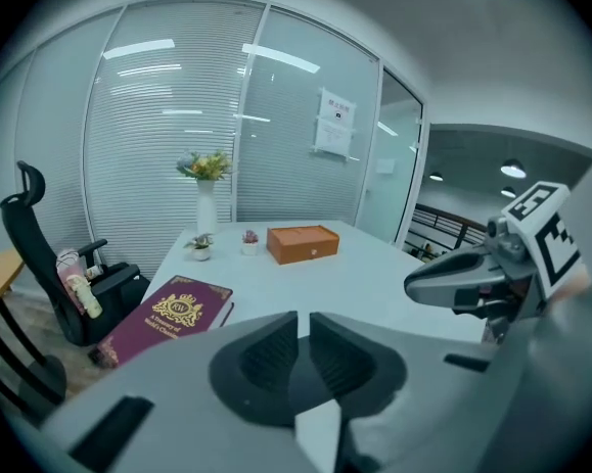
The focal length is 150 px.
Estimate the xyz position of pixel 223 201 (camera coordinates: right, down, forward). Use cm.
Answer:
(-45.9, -21.9, 91.8)

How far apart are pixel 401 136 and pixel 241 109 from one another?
203.8cm

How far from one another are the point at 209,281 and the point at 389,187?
2341 millimetres

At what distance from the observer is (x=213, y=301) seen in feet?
0.83

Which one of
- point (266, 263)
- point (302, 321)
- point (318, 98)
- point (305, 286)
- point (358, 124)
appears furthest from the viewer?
point (358, 124)

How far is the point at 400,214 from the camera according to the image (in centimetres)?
185.3

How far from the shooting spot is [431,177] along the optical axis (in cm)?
363.7

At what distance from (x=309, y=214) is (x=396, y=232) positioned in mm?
1499

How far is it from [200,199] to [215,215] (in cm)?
9.1

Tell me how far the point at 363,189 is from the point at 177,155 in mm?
1472

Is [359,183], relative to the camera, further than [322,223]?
Yes

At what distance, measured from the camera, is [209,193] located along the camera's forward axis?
23.03 inches

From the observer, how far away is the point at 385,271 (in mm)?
501

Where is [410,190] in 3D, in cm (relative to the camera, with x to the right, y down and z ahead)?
(151.2, -61.7, 169.6)

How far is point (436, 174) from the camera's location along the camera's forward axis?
3530 mm

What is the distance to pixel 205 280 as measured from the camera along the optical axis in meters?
0.37

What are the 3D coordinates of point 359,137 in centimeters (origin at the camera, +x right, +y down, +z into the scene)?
(53.5, -85.7, 112.4)

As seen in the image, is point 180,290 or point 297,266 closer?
point 180,290

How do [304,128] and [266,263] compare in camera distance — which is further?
[304,128]

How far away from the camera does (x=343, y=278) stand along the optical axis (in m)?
0.45

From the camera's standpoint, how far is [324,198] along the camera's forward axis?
1228 mm

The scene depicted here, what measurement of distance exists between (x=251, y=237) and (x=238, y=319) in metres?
0.28

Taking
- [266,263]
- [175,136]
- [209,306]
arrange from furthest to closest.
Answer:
[175,136], [266,263], [209,306]
